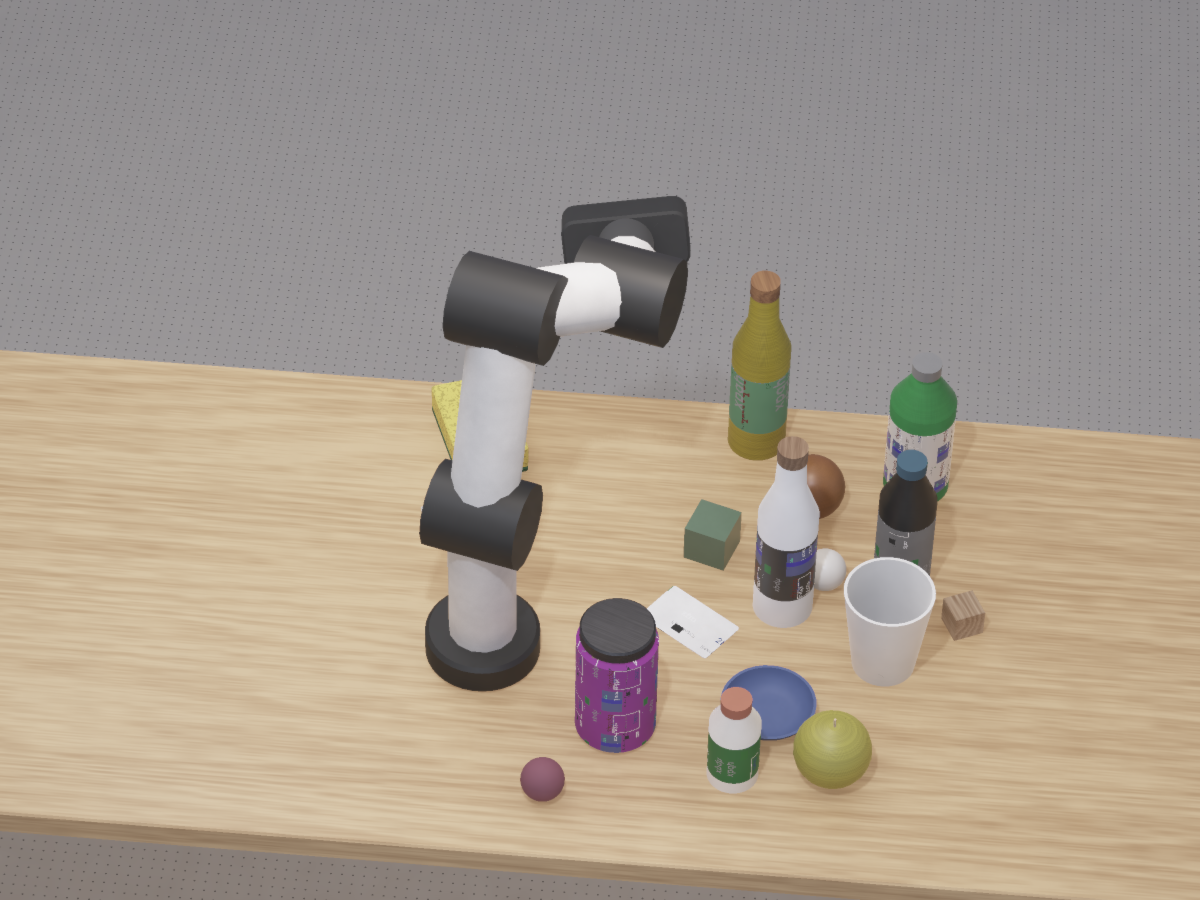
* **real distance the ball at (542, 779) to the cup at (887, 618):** 0.40 meters
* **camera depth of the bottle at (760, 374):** 4.34 meters
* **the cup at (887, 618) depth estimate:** 4.25 meters
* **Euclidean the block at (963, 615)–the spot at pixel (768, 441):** 0.30 meters
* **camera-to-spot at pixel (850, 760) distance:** 4.09 meters
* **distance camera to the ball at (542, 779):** 4.09 meters
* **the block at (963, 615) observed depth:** 4.25 meters
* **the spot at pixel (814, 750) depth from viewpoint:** 4.09 meters
